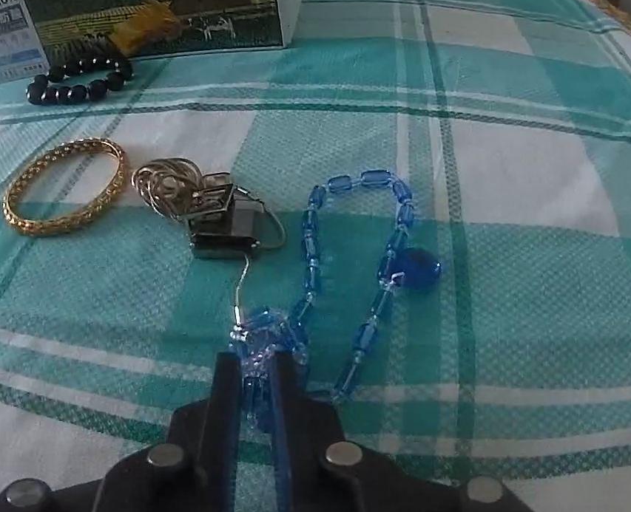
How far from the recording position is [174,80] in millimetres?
257

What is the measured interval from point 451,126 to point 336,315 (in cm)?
12.5

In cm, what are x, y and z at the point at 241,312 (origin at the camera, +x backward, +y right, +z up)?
(-14.8, -2.4, -1.9)

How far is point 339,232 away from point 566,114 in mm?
164

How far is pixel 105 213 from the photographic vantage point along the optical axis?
18.2 centimetres

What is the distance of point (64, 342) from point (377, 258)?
116 millimetres

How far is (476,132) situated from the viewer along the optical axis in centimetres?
21.3

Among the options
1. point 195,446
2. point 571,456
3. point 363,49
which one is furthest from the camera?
point 363,49

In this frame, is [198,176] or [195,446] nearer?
[195,446]

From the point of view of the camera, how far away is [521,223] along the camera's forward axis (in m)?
0.17

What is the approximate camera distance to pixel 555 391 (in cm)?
12.5

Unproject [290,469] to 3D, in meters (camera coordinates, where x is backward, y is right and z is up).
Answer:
(-0.077, -0.004, -0.039)

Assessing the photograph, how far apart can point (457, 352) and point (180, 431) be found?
88 millimetres

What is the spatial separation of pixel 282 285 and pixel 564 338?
0.10m

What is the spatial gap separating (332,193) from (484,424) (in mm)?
107

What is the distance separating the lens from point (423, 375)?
0.433 feet

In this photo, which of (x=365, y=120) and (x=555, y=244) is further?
(x=365, y=120)

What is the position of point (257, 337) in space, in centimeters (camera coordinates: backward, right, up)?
(-13.6, -1.7, -2.5)

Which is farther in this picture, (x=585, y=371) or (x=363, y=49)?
(x=363, y=49)

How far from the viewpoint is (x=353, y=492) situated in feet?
0.23

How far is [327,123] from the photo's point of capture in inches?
8.61

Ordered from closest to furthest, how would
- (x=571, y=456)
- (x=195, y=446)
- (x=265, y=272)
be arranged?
(x=195, y=446)
(x=571, y=456)
(x=265, y=272)

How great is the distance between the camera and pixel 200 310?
0.15 metres
